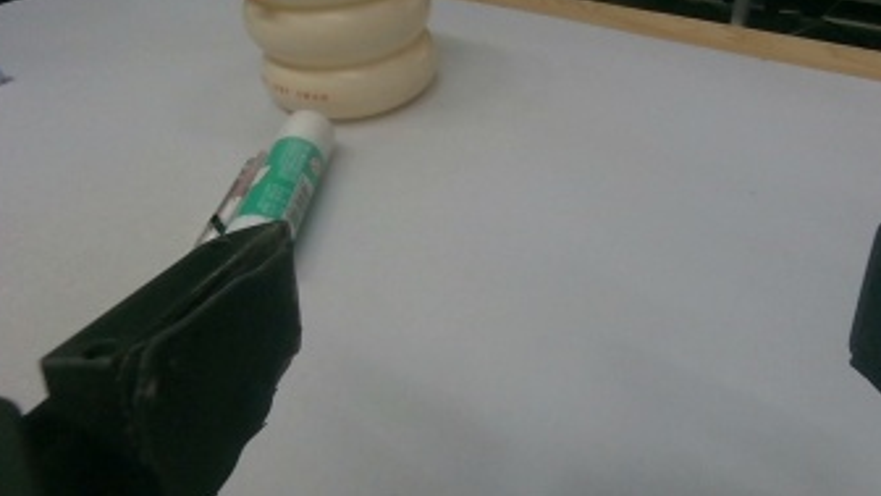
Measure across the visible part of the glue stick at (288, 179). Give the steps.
Real span: about 2.3 cm
Edge pixels: (263, 166), (312, 193)
Apparent span = sqrt((312 - 263)^2 + (193 - 166)^2) = 56 px
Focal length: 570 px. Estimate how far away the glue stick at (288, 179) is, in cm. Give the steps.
Distance = focal length * real span / apparent span = 570 * 2.3 / 56 = 23.4 cm
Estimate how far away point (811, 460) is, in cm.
16.9
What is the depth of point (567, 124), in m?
0.316
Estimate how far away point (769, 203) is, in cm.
26.0
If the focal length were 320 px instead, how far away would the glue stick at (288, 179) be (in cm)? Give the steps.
Distance = focal length * real span / apparent span = 320 * 2.3 / 56 = 13.1 cm
